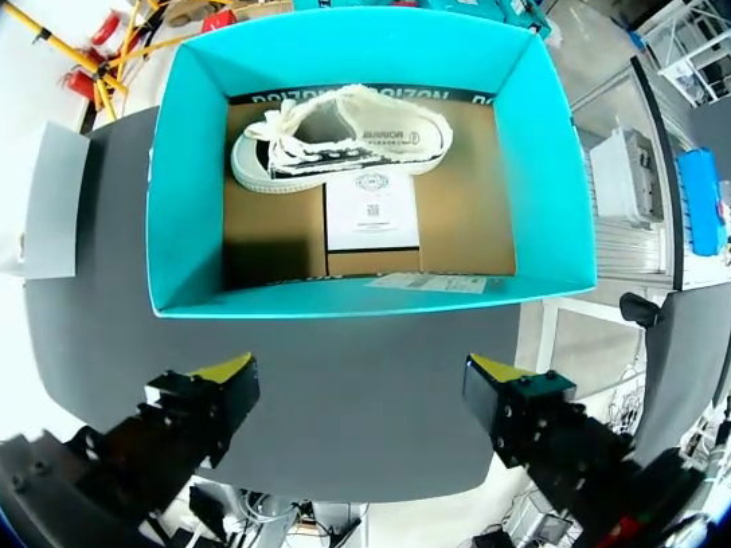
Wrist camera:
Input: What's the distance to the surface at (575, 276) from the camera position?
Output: 227 mm.
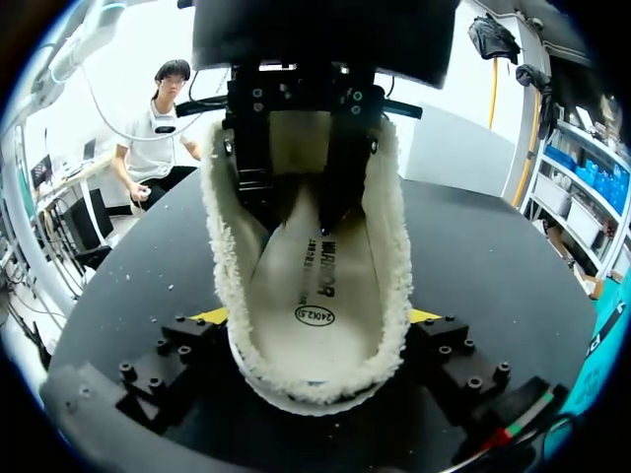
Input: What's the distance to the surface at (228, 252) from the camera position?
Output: 84 mm.
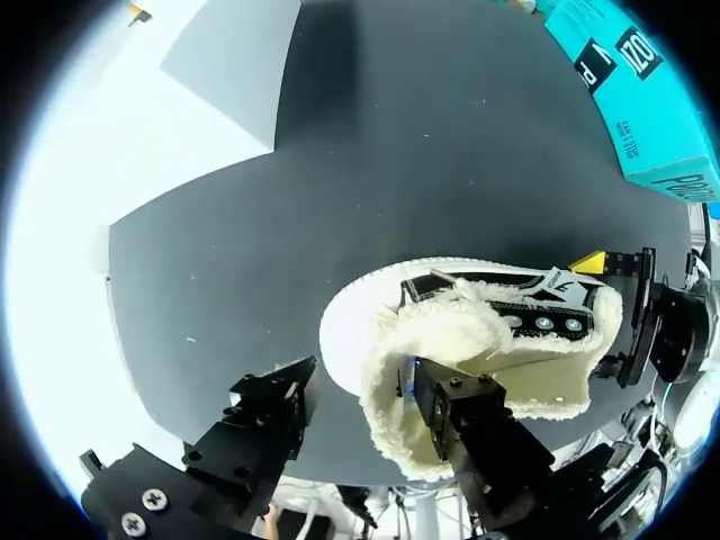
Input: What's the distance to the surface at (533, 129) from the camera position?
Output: 156 mm.
